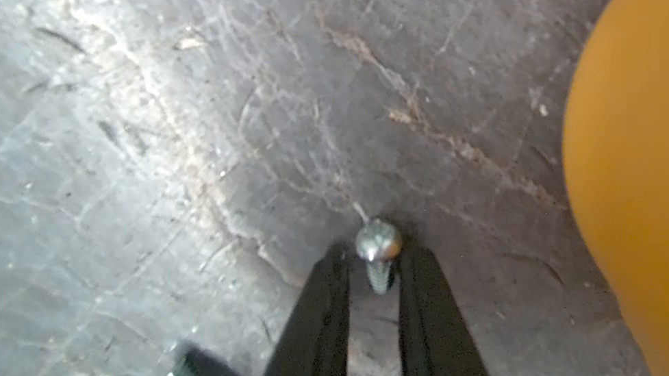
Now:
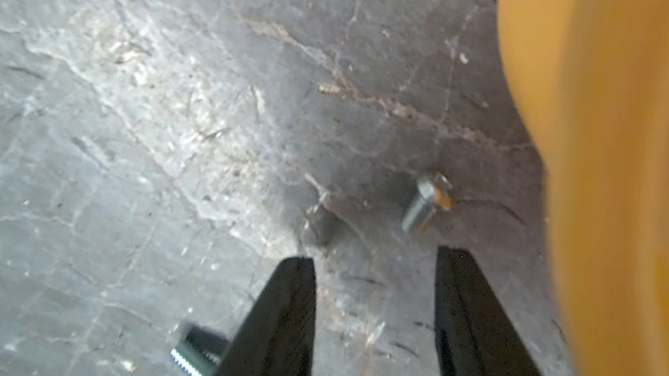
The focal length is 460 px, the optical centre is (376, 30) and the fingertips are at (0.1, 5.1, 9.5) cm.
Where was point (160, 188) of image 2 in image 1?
[191, 193]
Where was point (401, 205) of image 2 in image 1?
[446, 250]
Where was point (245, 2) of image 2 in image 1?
[332, 10]
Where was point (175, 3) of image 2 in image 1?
out of view
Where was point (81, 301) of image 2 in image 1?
[70, 305]
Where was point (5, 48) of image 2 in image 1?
[44, 7]
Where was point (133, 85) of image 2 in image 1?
[185, 76]
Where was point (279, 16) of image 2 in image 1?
[364, 32]
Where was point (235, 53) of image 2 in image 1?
[308, 62]
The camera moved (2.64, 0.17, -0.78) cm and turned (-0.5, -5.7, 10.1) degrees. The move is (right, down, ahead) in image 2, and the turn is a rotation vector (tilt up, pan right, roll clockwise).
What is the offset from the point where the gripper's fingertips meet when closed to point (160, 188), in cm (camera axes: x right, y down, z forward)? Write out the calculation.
Match in image 1: (191, 193)
Lens distortion: small
Corrected for the turn = (191, 193) rotated by (0.5, 5.7, -10.1) degrees = (272, 209)
Parallax in x = 272 - 160 = 112 px
Pixels from centre = 272 - 376 = -104 px
Depth = (focal length * move right - pixels from centre * move ahead) / parallax = (460 * 2.64 - (-104) * (-0.78)) / 112 = (1214.4 - 81.12) / 112 = 1133.28 / 112 = 10.1 cm
Right of the camera ≈ -4.7 cm
Down from the camera ≈ 3.2 cm
From the fingertips = (right, down, depth) - fingertips = (-4.7, 3.2, 10.1) - (0.1, 5.1, 9.5) = (-4.8, -1.9, 0.6) cm
Between the fingers? maybe
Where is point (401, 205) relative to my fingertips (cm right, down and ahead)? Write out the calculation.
Match in image 1: (446, 250)
Lens distortion: small
Corrected for the turn = (446, 250) rotated by (0.5, 5.7, -10.1) degrees = (531, 230)
Parallax in x = 531 - 401 = 130 px
Pixels from centre = 531 - 376 = 155 px
Depth = (focal length * move right - pixels from centre * move ahead) / parallax = (460 * 2.64 - 155 * (-0.78)) / 130 = (1214.4 - (-120.9)) / 130 = 1335.3 / 130 = 10.3 cm
Right of the camera ≈ 0.6 cm
Down from the camera ≈ 3.6 cm
From the fingertips = (right, down, depth) - fingertips = (0.6, 3.6, 10.3) - (0.1, 5.1, 9.5) = (0.5, -1.5, 0.8) cm
Between the fingers? maybe
